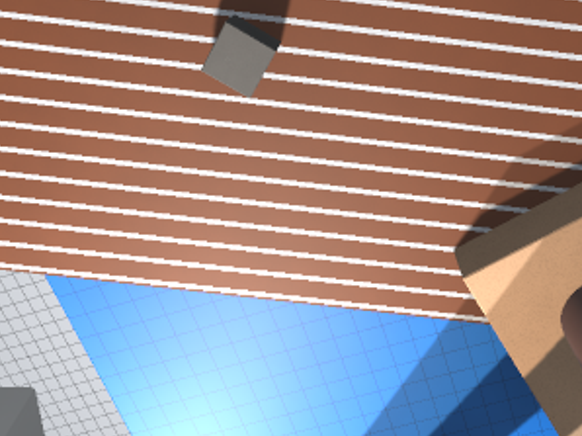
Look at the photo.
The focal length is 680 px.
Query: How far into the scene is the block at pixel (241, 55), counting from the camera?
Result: About 0.355 metres from the camera.
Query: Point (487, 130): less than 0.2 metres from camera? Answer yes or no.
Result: No
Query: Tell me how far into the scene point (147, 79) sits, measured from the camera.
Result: Its depth is about 0.395 metres.
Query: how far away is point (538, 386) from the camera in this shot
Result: It's 0.412 metres away.
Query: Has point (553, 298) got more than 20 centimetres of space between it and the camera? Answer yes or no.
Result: Yes
